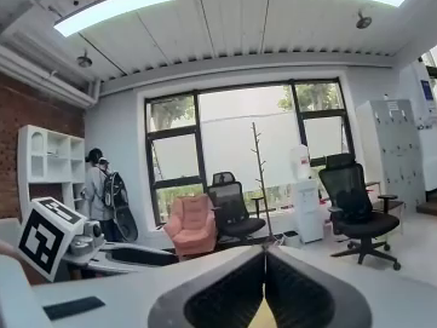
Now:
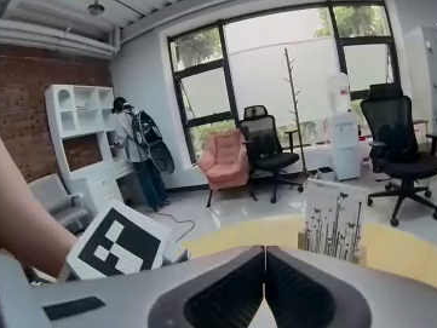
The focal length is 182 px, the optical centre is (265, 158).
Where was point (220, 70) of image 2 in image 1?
[192, 136]
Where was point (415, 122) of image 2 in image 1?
[369, 185]
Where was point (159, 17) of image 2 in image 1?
[140, 79]
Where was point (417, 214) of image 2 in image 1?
[378, 267]
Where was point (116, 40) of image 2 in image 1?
[96, 92]
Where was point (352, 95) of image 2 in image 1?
[312, 162]
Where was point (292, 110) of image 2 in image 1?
[258, 178]
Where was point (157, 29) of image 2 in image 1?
[137, 89]
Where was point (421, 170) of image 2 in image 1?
[377, 228]
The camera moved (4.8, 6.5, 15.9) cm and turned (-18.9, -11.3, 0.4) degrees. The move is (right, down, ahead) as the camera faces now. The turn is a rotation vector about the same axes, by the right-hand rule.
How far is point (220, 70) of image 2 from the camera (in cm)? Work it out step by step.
In image 1: (192, 136)
Lens distortion: too large to triangulate
Depth: about 266.8 cm
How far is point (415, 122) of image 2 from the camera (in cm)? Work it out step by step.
In image 1: (369, 185)
Lens distortion: too large to triangulate
Depth: about 174.8 cm
